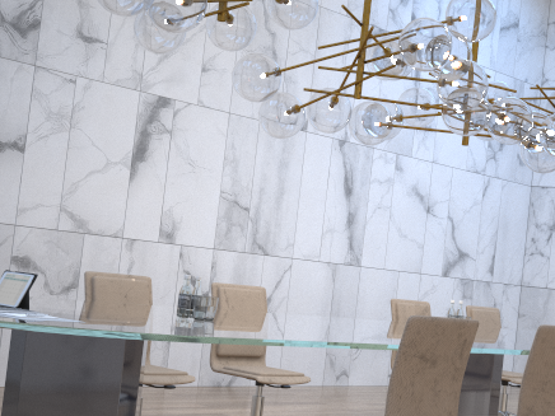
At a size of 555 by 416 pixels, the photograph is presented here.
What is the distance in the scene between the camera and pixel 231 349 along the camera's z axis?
7608mm

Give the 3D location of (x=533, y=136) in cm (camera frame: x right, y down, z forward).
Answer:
(153, -43, 663)

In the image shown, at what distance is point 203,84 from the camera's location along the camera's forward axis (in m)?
10.2

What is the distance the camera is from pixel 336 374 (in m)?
11.6

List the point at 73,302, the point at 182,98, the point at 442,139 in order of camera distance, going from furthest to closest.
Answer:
the point at 442,139 → the point at 182,98 → the point at 73,302

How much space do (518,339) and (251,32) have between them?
108 inches

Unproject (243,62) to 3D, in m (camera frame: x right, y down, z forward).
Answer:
(-0.19, -0.82, 6.49)

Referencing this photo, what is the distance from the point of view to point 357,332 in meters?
5.98

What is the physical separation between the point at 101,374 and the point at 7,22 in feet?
15.2

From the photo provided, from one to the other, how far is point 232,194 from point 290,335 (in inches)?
215

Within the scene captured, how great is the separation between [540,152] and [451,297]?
640cm

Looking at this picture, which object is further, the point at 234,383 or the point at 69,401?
the point at 234,383

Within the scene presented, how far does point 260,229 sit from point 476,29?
16.3 feet

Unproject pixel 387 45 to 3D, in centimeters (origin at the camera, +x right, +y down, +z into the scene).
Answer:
(68, -101, 697)

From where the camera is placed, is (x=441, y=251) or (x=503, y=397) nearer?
(x=503, y=397)

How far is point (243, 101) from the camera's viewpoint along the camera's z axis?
34.6 feet

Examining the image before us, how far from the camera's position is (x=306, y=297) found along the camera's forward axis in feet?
36.8

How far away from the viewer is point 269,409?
9154 mm

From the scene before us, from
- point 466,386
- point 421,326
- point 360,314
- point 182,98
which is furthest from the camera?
point 360,314

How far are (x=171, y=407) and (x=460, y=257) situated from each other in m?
5.22

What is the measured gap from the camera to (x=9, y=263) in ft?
29.5

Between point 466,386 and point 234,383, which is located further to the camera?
point 234,383

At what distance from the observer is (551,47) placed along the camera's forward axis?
1390 cm
